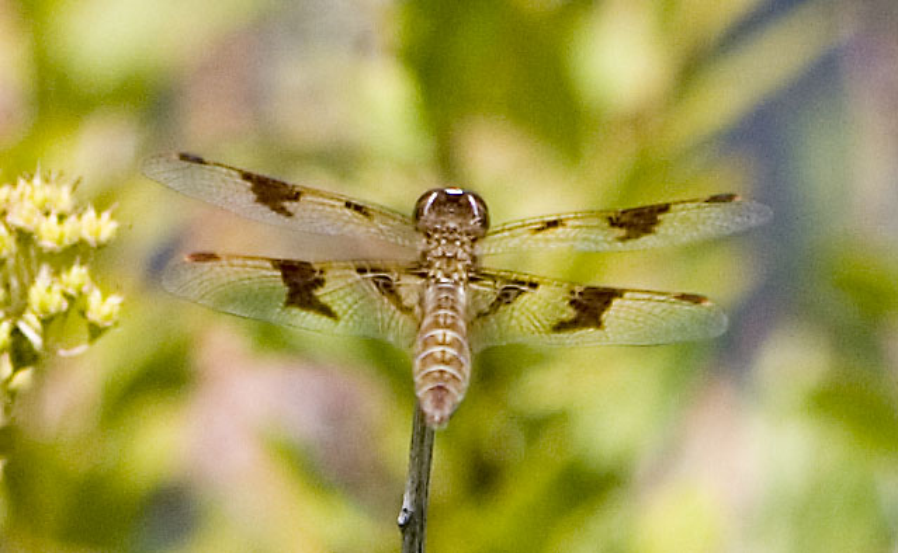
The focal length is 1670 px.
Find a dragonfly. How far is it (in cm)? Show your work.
Position in the image: (441, 271)
Edge pixels: (172, 263), (720, 309)
Size in pixels = sqrt((720 - 172)^2 + (309 - 263)^2) = 550 px
True size: about 3.9 cm
Distance from the camera = focal length * true size / size in pixels = 1670 * 3.9 / 550 = 11.8 cm
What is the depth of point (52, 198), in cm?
12.1
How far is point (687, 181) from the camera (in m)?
0.144
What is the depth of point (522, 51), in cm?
14.2
